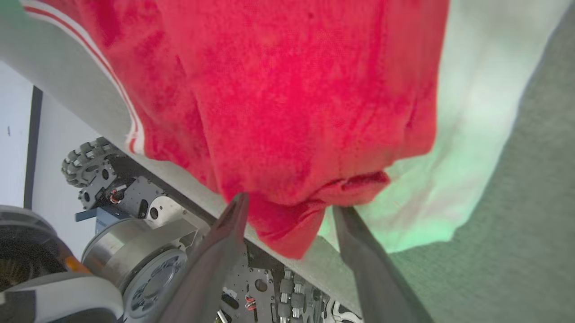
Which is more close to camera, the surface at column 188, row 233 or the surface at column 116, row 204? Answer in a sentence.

Of the surface at column 188, row 233 and the surface at column 116, row 204, the shallower in depth is the surface at column 188, row 233.

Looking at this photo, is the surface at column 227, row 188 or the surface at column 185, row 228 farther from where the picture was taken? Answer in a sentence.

Out of the surface at column 227, row 188 and the surface at column 185, row 228, the one further from the camera is the surface at column 185, row 228.

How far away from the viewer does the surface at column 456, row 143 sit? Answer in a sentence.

The distance between the lens and the surface at column 456, row 143 is 9.7 centimeters.

